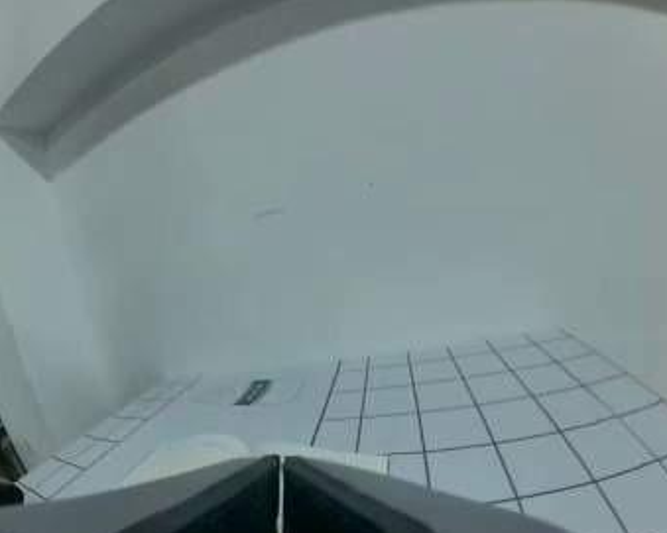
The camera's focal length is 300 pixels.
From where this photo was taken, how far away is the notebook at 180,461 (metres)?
0.270
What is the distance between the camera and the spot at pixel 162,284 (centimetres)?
54.8
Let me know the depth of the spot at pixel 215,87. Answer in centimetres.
48.4
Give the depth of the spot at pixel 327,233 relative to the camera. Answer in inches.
19.4
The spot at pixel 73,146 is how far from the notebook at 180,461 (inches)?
29.2
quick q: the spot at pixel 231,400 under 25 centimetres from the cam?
no
